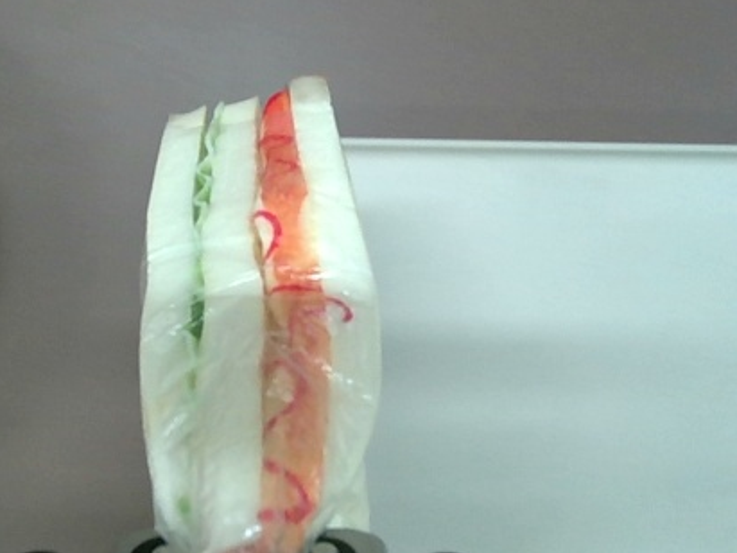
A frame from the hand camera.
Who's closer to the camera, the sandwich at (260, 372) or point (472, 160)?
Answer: sandwich at (260, 372)
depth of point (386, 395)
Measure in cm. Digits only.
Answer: 39.0
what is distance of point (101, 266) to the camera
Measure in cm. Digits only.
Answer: 36.7
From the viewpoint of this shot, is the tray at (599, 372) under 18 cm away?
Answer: no
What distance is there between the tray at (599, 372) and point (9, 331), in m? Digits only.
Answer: 0.328
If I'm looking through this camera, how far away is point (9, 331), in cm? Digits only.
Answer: 36.4
